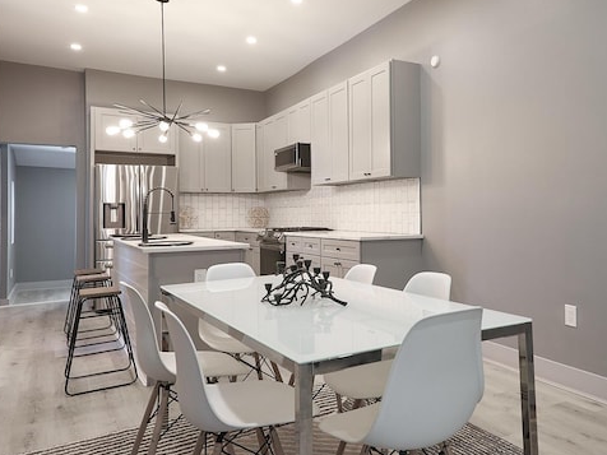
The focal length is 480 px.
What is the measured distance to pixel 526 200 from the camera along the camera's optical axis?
10.7 ft

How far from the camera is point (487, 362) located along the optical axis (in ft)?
11.8

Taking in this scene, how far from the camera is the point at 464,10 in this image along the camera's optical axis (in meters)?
3.75

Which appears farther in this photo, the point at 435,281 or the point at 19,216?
the point at 19,216

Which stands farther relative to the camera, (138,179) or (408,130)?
(138,179)

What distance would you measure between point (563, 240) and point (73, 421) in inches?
122

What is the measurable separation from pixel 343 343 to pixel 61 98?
6.22m

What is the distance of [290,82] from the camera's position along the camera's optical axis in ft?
21.8

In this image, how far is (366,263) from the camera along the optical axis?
4.04 m

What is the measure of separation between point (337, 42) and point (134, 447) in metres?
4.56

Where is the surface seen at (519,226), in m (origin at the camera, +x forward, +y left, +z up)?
(3.32, -1.52, 0.01)

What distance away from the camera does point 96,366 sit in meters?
3.81

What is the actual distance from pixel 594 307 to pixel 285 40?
4049mm

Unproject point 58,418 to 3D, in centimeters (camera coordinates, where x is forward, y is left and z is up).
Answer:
(278, 136, -106)

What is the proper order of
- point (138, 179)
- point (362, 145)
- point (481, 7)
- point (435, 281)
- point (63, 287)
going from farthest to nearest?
1. point (63, 287)
2. point (138, 179)
3. point (362, 145)
4. point (481, 7)
5. point (435, 281)

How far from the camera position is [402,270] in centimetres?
416

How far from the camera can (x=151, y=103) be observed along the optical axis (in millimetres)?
6668

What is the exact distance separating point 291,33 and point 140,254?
2953 mm

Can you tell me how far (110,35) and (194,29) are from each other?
91cm

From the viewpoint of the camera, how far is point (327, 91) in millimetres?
5088

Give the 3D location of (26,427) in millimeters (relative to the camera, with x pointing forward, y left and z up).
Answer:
(2665, 1468, -1063)

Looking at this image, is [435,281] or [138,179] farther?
[138,179]

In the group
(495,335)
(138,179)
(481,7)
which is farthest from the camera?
(138,179)
